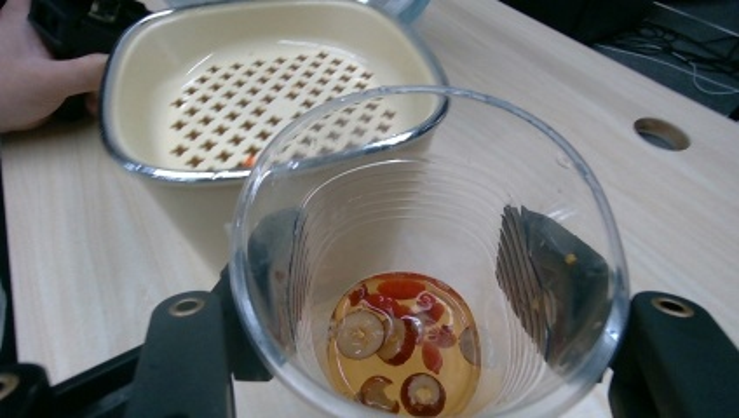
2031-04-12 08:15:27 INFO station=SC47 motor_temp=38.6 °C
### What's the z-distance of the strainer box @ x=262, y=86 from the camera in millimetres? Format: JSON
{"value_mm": 204}

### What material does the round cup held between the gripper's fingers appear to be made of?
The cup appears to be made of clear plastic.

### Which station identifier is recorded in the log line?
The recorded station identifier is SC47.

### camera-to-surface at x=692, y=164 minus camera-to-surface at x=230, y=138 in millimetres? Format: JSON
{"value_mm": 159}

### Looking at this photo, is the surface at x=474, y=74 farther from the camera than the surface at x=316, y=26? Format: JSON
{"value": true}

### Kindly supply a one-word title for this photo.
Cup

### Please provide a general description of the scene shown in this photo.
A black gripper holds a transparent cup containing a small amount of amber liquid with red and brownish pieces in it. Behind the cup, a cream-coloured container with a perforated pattern in its base stands on a pale wooden surface. Part of a person's hand is visible at the upper left.

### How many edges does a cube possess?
A cube possesses twelve edges.

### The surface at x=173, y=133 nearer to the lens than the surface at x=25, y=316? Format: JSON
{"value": true}

